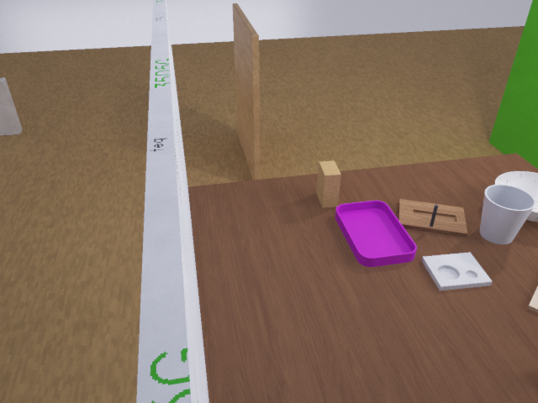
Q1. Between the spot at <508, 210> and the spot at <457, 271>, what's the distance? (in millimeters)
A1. about 153 mm

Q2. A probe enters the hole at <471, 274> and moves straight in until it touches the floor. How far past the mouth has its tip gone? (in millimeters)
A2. about 6 mm

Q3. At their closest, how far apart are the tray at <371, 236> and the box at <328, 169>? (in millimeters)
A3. about 21 mm

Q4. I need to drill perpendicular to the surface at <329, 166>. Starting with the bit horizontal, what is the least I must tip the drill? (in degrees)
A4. about 90 degrees

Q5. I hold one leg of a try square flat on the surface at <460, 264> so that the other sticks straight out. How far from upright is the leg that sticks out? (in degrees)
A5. about 0 degrees

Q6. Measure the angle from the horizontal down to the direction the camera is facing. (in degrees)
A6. about 35 degrees

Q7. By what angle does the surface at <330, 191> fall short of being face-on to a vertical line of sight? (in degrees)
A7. about 90 degrees

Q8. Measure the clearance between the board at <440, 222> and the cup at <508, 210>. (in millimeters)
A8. about 27 mm

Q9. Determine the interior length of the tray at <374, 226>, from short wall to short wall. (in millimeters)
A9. about 174 mm

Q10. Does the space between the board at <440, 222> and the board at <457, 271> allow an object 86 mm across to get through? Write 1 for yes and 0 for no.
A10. 0

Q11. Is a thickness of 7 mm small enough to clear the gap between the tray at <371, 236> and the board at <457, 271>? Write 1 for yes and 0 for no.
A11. 1

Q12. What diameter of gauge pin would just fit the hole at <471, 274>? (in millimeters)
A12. about 21 mm

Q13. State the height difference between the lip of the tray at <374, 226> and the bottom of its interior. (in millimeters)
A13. about 20 mm

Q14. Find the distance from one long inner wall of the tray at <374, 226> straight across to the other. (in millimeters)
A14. about 111 mm

